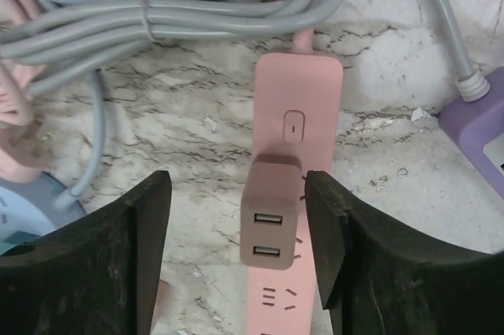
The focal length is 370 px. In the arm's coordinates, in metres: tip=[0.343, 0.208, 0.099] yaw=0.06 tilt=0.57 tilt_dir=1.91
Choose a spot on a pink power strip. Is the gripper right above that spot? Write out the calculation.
Pink power strip: at (296, 96)
Where the gripper would land: (260, 134)
Offset right in the image ≈ 0.018 m
Offset up in the image ≈ 0.022 m
Image right, in the arm's axes = (cos(yaw), sin(yaw)) = (cos(0.06), sin(0.06)) = (0.998, 0.060)
Image up, in the arm's axes = (-sin(yaw), cos(yaw)) = (-0.060, 0.998)
Move = offset right * image right + offset up * image up = 0.018 * (0.998, 0.060) + 0.022 * (-0.060, 0.998) = (0.017, 0.023) m
Goal = tip + move = (0.343, 0.208) + (0.017, 0.023) = (0.360, 0.231) m
Distance to move = sqrt(0.017^2 + 0.023^2) = 0.029 m
Lined up (within 0.02 m)? 0.029 >= 0.02, so no
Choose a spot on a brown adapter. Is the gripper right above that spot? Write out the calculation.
Brown adapter: at (272, 211)
Where the gripper would land: (260, 134)
Offset right in the image ≈ 0.012 m
Offset up in the image ≈ -0.019 m
Image right, in the arm's axes = (cos(yaw), sin(yaw)) = (cos(0.06), sin(0.06)) = (0.998, 0.060)
Image up, in the arm's axes = (-sin(yaw), cos(yaw)) = (-0.060, 0.998)
Move = offset right * image right + offset up * image up = 0.012 * (0.998, 0.060) + (-0.019) * (-0.060, 0.998) = (0.013, -0.018) m
Goal = tip + move = (0.343, 0.208) + (0.013, -0.018) = (0.356, 0.190) m
Distance to move = sqrt(0.013^2 + (-0.018)^2) = 0.022 m
Lined up (within 0.02 m)? 0.022 >= 0.02, so no
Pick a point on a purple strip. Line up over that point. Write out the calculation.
Purple strip: at (495, 108)
Where the gripper would land: (260, 134)
Offset right in the image ≈ 0.112 m
Offset up in the image ≈ 0.019 m
Image right, in the arm's axes = (cos(yaw), sin(yaw)) = (cos(0.06), sin(0.06)) = (0.998, 0.060)
Image up, in the arm's axes = (-sin(yaw), cos(yaw)) = (-0.060, 0.998)
Move = offset right * image right + offset up * image up = 0.112 * (0.998, 0.060) + 0.019 * (-0.060, 0.998) = (0.111, 0.026) m
Goal = tip + move = (0.343, 0.208) + (0.111, 0.026) = (0.454, 0.234) m
Distance to move = sqrt(0.111^2 + 0.026^2) = 0.114 m
Lined up before the move (within 0.02 m)? 0.114 >= 0.02, so no
